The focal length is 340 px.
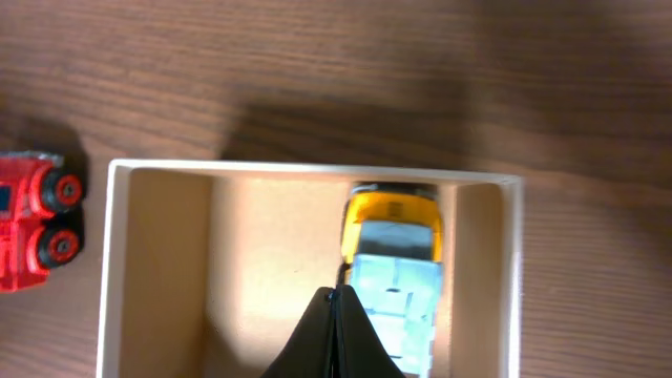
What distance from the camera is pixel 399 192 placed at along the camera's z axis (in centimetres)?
20.2

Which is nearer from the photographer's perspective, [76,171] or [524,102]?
[524,102]

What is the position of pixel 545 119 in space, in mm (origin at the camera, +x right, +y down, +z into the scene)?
(149, -48, 236)

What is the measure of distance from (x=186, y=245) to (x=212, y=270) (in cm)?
3.8

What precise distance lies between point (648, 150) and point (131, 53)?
0.388m

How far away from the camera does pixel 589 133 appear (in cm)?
23.3

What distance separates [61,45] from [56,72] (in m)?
0.023

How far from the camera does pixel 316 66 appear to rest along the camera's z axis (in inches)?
10.08

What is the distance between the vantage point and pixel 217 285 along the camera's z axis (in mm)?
257

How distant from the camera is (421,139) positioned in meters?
0.246

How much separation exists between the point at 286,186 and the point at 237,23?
0.437ft

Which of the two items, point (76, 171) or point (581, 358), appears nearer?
point (581, 358)

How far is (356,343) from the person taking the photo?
2.57 inches

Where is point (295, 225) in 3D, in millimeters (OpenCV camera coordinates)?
(-28, 28, 252)

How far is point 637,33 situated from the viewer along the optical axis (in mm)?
231

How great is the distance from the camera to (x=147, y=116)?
270mm
